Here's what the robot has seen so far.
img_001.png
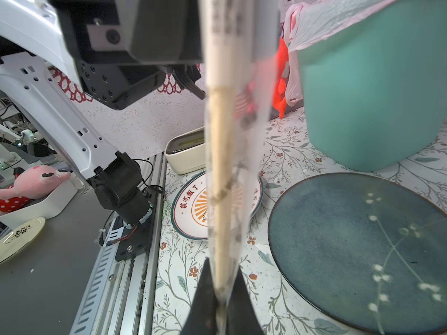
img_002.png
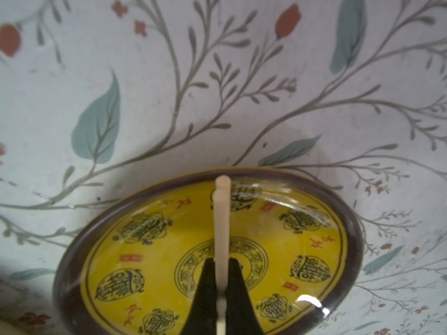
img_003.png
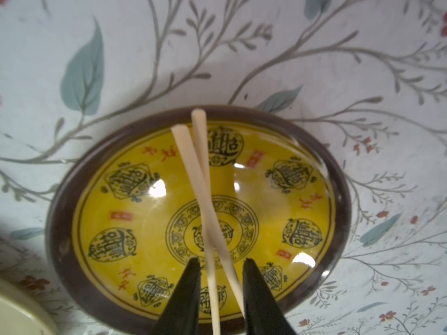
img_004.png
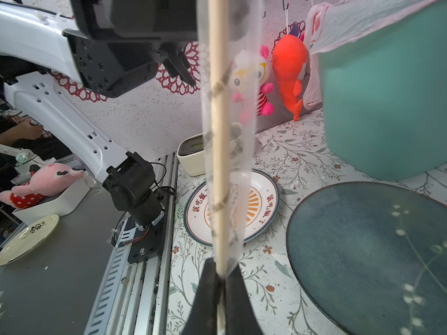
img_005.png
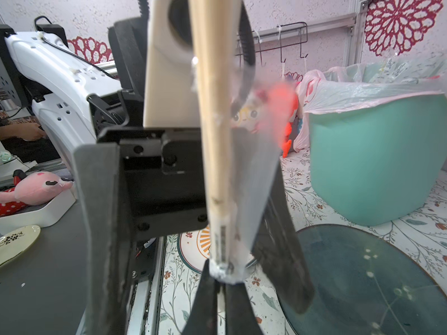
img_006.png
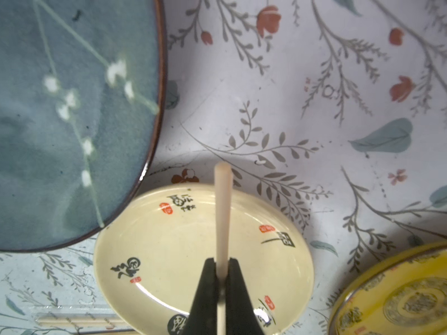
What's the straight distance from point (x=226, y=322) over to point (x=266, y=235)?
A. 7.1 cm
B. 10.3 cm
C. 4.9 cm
A
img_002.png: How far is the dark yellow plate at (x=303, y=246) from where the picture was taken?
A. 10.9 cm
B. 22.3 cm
A
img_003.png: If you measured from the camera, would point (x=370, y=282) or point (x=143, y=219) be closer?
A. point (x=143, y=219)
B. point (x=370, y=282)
A
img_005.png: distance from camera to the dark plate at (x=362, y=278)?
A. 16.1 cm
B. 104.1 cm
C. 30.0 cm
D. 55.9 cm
C
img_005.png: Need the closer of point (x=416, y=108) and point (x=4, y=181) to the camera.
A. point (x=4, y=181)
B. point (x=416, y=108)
B
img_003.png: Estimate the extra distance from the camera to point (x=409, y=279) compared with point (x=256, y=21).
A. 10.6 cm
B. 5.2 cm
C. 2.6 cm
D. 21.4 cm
A
